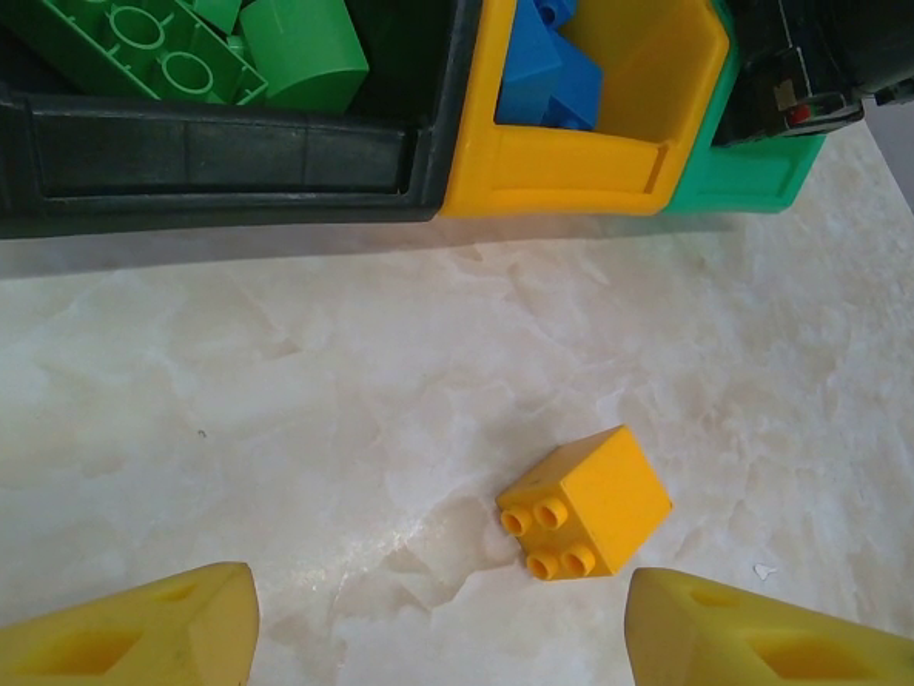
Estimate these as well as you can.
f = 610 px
gripper-frame offset to the yellow bin near <563, 170>?
A: right by 4.2 centimeters, then up by 4.3 centimeters, then forward by 15.2 centimeters
B: right by 4.2 centimeters, then down by 4.3 centimeters, then forward by 15.2 centimeters
C: left by 4.2 centimeters, then down by 4.3 centimeters, then forward by 15.2 centimeters
D: left by 4.2 centimeters, then up by 4.3 centimeters, then forward by 15.2 centimeters
Answer: A: right by 4.2 centimeters, then up by 4.3 centimeters, then forward by 15.2 centimeters
fingertips—the black bin near <216, 162> distance?
A: 19.5 centimeters
B: 11.2 centimeters
C: 34.1 centimeters
D: 6.4 centimeters
Answer: B: 11.2 centimeters
